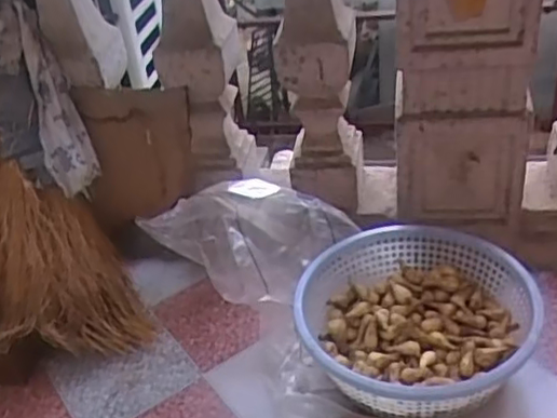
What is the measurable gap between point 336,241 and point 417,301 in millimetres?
155

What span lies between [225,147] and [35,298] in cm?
41.6

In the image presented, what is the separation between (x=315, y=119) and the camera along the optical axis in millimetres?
1123

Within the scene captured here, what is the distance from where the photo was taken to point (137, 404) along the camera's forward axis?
39.25 inches

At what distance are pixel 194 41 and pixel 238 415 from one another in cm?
56.3

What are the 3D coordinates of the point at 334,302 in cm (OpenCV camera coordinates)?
(8.3, 14.0, 102.5)

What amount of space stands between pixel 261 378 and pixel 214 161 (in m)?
0.410

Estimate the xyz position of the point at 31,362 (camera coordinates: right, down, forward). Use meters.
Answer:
(-0.377, 0.234, 1.034)

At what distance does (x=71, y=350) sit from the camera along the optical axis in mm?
1018

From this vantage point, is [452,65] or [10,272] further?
[10,272]

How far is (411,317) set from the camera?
101.6 centimetres

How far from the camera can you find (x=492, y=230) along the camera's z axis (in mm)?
1094

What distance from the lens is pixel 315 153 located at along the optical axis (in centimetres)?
115.7

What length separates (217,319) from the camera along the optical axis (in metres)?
1.074

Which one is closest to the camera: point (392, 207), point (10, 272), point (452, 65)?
point (452, 65)

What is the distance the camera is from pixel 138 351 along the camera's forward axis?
1053 mm

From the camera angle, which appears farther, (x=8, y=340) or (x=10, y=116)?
(x=10, y=116)

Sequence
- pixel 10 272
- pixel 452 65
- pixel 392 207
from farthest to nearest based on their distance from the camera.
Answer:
pixel 392 207
pixel 10 272
pixel 452 65

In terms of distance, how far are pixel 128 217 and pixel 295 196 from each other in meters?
0.313

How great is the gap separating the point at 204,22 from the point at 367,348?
54.5 centimetres

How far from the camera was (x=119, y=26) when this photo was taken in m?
1.239

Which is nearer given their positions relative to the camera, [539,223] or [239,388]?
[239,388]

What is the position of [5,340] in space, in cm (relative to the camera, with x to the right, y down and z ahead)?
(-39.4, 19.0, 97.6)
